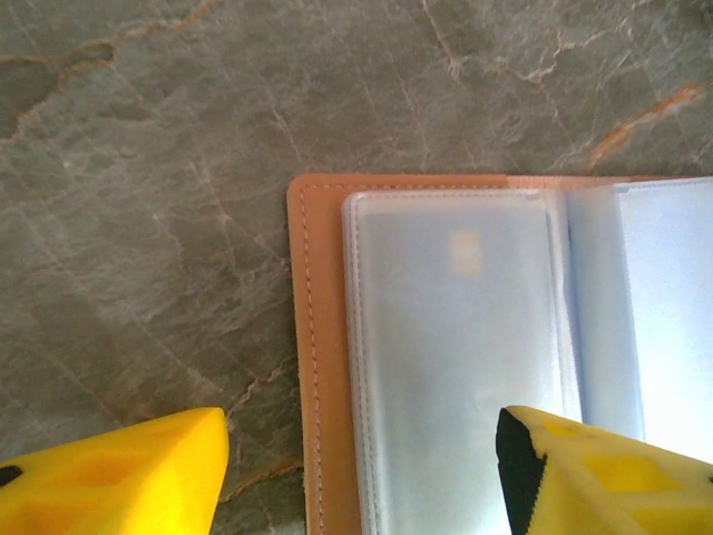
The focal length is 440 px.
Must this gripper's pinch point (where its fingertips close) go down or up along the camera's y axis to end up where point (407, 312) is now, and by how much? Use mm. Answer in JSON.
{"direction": "up", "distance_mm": 25}

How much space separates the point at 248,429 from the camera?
0.331ft

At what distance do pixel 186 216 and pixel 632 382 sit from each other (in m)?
0.122

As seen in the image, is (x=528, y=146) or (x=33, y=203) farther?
(x=528, y=146)

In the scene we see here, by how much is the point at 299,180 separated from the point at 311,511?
7.6 centimetres

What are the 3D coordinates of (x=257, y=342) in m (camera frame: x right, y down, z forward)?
(-0.022, 0.017, 0.102)

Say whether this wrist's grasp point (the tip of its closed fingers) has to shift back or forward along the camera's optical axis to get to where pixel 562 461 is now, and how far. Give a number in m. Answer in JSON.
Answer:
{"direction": "back", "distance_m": 0.027}

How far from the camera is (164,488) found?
0.070 m

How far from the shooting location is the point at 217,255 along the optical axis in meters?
0.100

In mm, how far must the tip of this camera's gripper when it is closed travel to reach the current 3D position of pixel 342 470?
13

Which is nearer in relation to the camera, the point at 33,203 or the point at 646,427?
the point at 33,203

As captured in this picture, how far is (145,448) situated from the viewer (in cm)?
7.4

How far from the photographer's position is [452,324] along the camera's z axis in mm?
103

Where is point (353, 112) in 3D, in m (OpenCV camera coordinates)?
(0.001, -0.039, 0.110)

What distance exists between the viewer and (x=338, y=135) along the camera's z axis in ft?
0.357

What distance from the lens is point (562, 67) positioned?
0.419 feet

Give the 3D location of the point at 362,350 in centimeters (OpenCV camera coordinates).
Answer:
(0.3, 1.8, 9.8)

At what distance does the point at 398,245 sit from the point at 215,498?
67 millimetres

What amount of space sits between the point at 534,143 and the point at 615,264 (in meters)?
0.040

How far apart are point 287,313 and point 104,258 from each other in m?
0.042

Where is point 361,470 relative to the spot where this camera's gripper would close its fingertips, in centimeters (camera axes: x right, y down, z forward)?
(0.1, 1.1, 0.5)

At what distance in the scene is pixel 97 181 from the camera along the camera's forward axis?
94mm

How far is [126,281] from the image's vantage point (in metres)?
0.095

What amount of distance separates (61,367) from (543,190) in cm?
11.9
